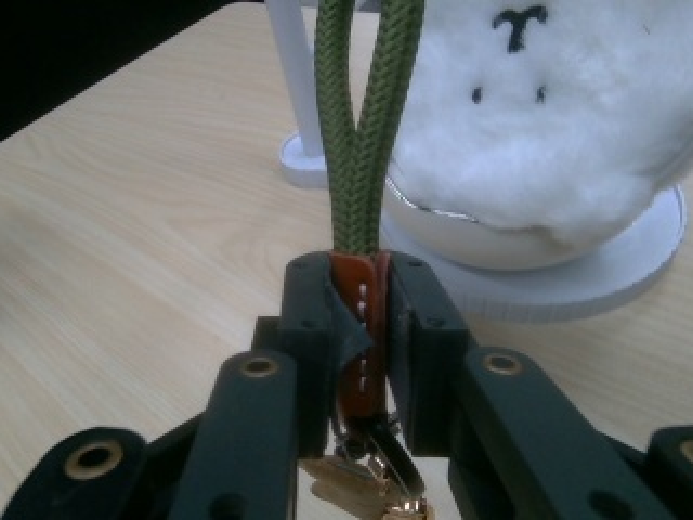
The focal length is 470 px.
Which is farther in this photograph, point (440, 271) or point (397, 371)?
point (440, 271)

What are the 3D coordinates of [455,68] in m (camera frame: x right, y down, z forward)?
(0.047, -0.083, 0.208)

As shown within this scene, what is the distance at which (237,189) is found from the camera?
0.35 meters

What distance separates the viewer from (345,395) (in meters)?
0.09

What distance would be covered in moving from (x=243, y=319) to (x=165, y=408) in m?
0.06

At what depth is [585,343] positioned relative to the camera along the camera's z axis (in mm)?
233

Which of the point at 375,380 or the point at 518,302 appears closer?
the point at 375,380

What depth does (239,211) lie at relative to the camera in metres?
0.34

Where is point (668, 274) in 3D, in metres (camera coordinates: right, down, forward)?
(0.165, 0.007, 0.255)

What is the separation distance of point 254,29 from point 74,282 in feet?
1.29

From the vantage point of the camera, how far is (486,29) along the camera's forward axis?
19.9cm

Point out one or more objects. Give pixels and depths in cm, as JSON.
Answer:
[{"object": "keychain", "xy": [358, 163], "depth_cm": 8.4}]

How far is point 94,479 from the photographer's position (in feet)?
0.17

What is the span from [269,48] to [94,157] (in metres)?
0.23

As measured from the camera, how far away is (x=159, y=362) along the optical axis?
0.839 ft

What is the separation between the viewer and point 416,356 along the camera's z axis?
3.01 inches

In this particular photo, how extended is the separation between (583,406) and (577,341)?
34 millimetres

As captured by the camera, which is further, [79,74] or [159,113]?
[79,74]
